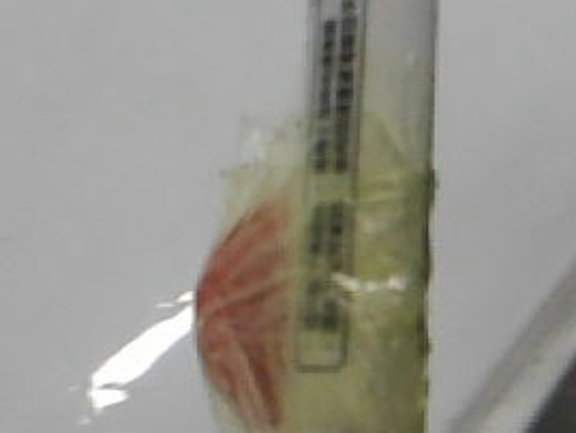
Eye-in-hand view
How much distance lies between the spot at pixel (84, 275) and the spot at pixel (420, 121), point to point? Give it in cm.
13.6 centimeters
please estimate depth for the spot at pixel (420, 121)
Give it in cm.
11.6 centimeters
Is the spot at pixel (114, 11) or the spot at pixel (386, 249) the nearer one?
the spot at pixel (386, 249)
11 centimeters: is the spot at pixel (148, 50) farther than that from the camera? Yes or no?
yes
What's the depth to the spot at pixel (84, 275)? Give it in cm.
23.6 centimeters
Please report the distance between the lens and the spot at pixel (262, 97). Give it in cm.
29.4 centimeters
